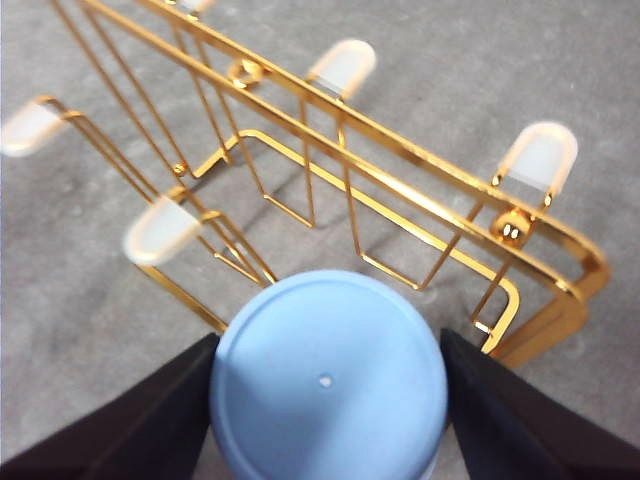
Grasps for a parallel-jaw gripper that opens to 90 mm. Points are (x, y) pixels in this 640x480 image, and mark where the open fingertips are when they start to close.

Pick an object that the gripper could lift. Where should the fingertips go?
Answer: [[141, 296], [259, 216]]

